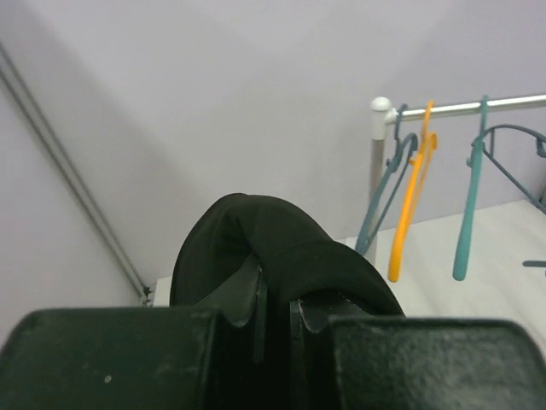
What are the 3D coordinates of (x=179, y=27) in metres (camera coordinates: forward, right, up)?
(0.577, -0.171, 0.310)

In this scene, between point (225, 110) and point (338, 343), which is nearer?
point (338, 343)

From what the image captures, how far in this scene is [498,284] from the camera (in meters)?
0.770

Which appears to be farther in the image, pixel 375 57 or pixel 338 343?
pixel 375 57

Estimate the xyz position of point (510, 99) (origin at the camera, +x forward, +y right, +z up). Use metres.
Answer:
(0.469, 0.332, 0.151)

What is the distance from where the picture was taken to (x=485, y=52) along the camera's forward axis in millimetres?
692

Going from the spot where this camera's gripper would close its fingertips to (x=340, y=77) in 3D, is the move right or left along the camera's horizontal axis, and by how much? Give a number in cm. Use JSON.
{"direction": "right", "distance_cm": 12.8}

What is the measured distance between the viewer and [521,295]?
2.430ft

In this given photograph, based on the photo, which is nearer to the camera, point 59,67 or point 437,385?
point 437,385

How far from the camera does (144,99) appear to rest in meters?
0.638

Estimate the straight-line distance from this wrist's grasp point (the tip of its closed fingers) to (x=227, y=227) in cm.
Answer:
3.2

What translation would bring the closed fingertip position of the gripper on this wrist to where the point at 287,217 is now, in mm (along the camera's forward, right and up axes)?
(2, 4, 14)

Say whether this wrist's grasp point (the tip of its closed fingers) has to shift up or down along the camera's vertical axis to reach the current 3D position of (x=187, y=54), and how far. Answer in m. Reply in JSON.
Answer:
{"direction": "up", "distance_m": 0.295}

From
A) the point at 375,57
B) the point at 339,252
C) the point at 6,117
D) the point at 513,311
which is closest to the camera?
the point at 339,252

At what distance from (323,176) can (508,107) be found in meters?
0.415

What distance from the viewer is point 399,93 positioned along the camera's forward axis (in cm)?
71.7

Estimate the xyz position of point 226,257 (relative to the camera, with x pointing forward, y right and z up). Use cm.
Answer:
(16.5, -2.5, -2.6)

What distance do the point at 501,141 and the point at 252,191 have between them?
2.122 feet

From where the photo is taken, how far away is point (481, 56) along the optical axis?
2.282ft

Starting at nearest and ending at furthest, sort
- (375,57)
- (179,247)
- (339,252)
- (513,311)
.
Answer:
(339,252) → (375,57) → (513,311) → (179,247)

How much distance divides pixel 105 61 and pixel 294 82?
350 millimetres

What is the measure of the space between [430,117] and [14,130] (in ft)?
2.239

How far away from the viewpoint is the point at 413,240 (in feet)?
3.018

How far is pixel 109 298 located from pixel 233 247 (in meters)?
0.735

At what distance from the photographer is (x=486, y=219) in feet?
3.087

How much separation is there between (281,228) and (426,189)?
860mm

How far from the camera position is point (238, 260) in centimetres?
16.3
